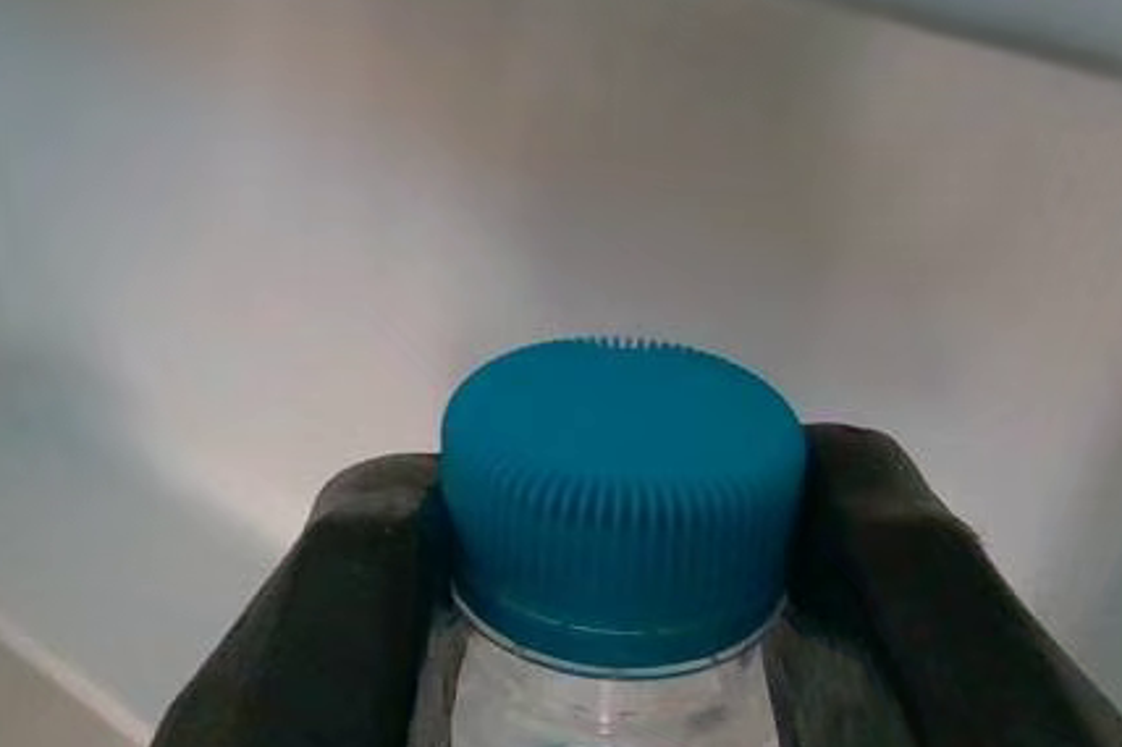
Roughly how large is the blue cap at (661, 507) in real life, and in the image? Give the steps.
Real span: about 2.6 cm
Edges: (449, 507), (795, 507)
Apparent span = 795 - 449 = 346 px
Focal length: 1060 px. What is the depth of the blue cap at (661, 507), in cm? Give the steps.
Distance = focal length * real span / apparent span = 1060 * 2.6 / 346 = 8.0 cm
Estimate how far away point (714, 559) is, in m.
0.076
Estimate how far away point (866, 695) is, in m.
0.069
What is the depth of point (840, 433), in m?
0.087
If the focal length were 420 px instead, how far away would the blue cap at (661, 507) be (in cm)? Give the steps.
Distance = focal length * real span / apparent span = 420 * 2.6 / 346 = 3.2 cm
